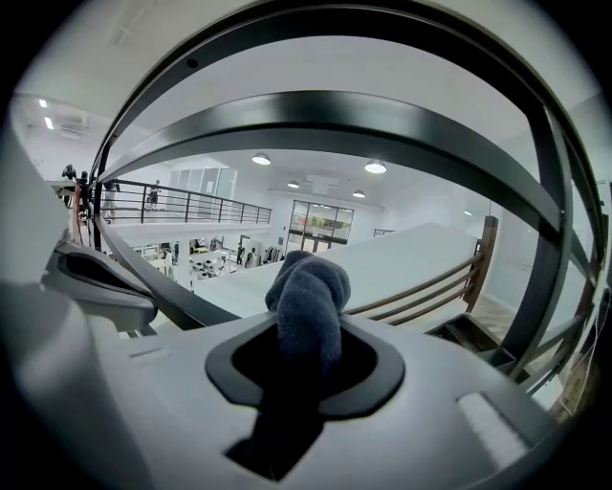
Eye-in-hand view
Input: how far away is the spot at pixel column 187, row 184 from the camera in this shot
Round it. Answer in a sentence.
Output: The distance from the camera to the spot at pixel column 187, row 184 is 5.4 m.
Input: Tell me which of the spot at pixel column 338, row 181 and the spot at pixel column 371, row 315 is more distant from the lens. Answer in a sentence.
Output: Of the spot at pixel column 338, row 181 and the spot at pixel column 371, row 315, the more remote from the camera is the spot at pixel column 338, row 181.
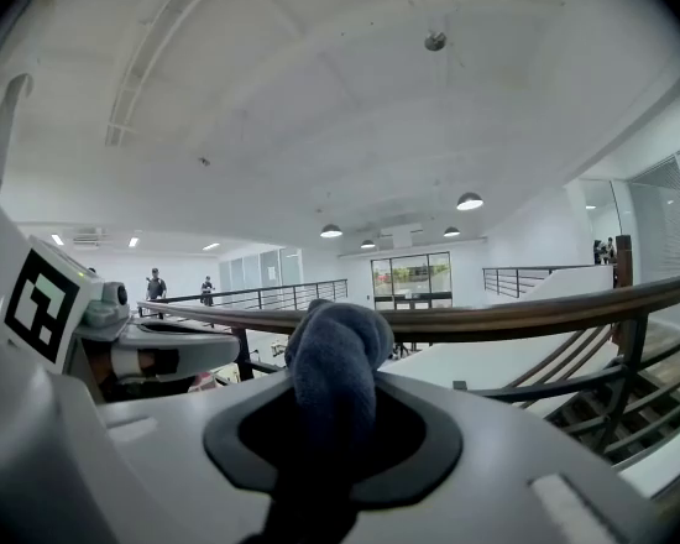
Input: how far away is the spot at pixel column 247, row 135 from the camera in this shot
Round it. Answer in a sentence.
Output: The distance from the camera to the spot at pixel column 247, row 135 is 2.5 m.
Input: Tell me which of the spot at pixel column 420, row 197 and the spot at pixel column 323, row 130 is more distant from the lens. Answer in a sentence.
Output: Of the spot at pixel column 420, row 197 and the spot at pixel column 323, row 130, the more remote from the camera is the spot at pixel column 420, row 197.
